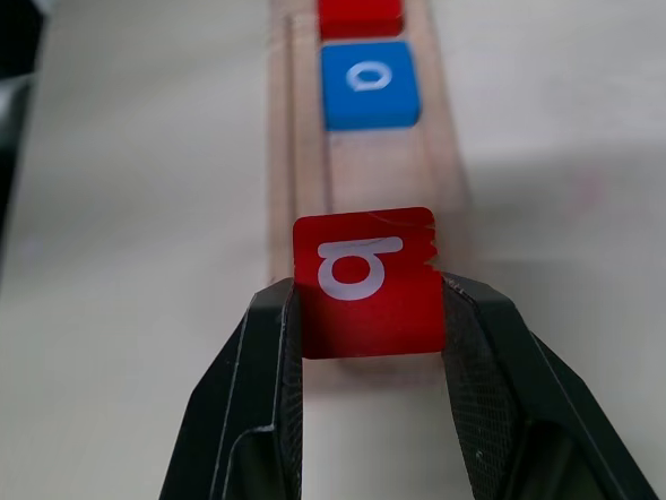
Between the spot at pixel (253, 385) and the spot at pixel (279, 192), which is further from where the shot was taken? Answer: The spot at pixel (279, 192)
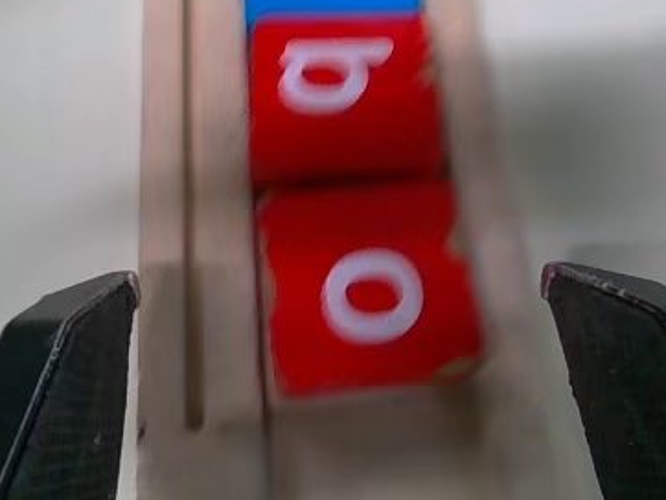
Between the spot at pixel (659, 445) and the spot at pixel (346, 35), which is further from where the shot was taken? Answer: The spot at pixel (346, 35)
